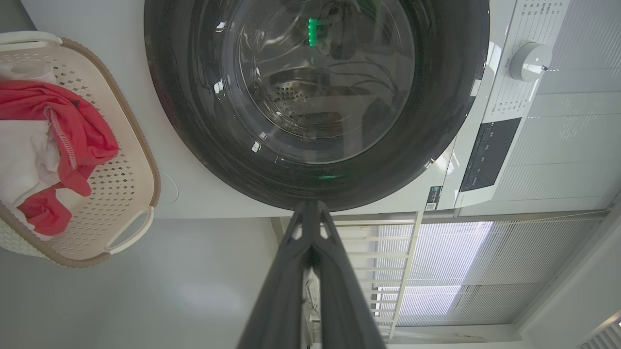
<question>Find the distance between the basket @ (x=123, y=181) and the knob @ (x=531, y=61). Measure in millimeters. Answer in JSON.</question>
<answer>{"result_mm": 716}</answer>
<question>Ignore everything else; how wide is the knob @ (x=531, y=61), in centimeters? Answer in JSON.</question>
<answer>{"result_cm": 5.0}</answer>
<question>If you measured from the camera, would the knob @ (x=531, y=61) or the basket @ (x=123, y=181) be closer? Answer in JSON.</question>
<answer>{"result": "knob"}</answer>
